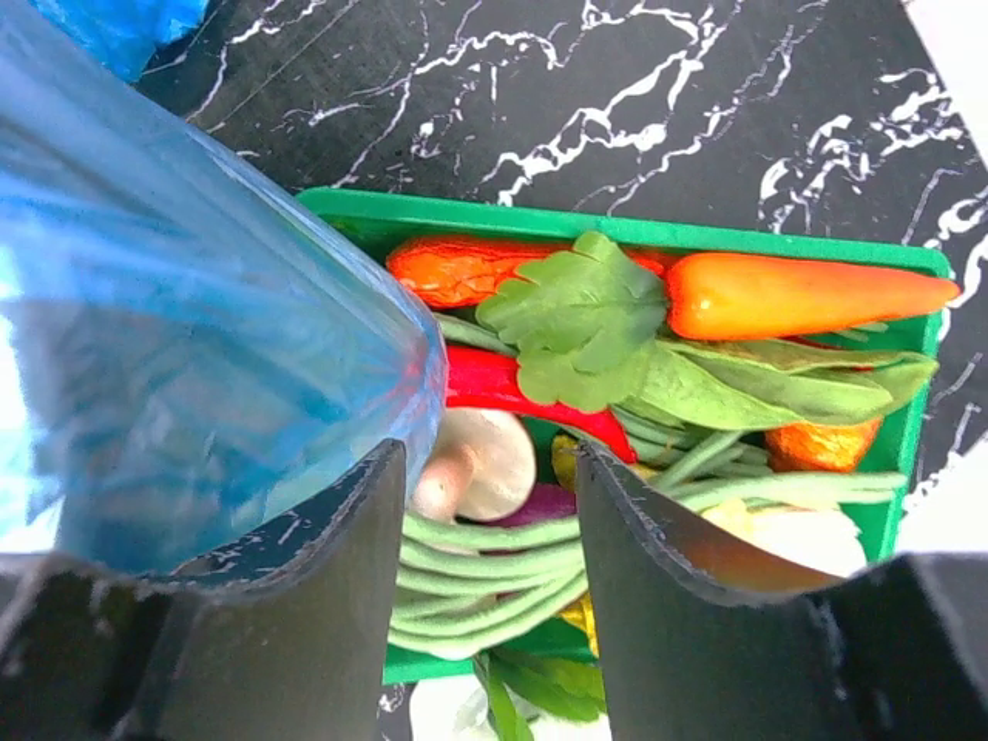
If the red pepper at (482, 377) stays put, does the blue trash bag at (207, 354) need a nudge closer to the camera or farther from the camera to meet it? farther
Which side is the blue trash bag at (207, 354) on compared to the green leaf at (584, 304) in the image, right or left? left
Does the green leaf have to move farther from or closer to the camera to get to the blue trash bag at (207, 354)? closer
Which way along the image's horizontal axis does the blue trash bag at (207, 354) need to go to meet the red pepper? Reply with left or right. right
